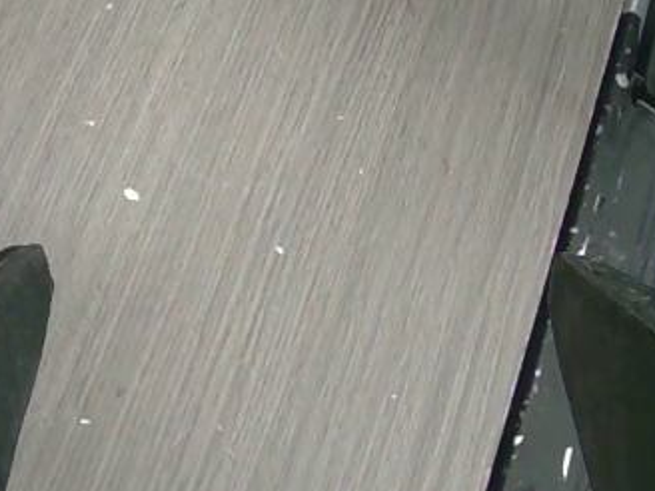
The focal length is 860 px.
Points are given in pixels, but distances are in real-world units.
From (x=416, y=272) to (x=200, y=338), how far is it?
99mm

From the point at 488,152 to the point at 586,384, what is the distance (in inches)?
10.51

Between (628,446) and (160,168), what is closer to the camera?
(628,446)

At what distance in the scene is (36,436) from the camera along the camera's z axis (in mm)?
296

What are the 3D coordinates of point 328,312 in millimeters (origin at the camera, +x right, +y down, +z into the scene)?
(0, 26, 350)

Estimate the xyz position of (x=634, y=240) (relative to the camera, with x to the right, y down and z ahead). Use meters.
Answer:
(0.151, -0.003, 0.430)

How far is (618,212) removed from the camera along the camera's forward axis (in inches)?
16.75

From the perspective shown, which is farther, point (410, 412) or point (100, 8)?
point (410, 412)

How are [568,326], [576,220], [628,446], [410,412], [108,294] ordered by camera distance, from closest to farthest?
1. [628,446]
2. [568,326]
3. [108,294]
4. [410,412]
5. [576,220]

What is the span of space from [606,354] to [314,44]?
0.252 metres

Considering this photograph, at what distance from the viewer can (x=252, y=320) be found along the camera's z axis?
33.4 cm

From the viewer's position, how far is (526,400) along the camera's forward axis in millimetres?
393

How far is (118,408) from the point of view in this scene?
309 millimetres

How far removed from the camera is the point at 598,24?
42.8 centimetres

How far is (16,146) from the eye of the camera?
295mm

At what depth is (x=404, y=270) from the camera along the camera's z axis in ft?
1.205

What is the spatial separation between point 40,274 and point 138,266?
0.167 m

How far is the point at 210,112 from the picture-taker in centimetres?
33.0

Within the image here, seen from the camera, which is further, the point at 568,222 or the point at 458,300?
the point at 568,222

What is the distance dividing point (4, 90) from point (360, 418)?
18.5 cm

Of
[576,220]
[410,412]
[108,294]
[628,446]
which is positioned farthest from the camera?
[576,220]

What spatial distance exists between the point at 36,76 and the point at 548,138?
0.234 m

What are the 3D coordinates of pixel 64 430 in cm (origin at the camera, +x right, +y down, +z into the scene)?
(-9.0, 6.3, 30.1)
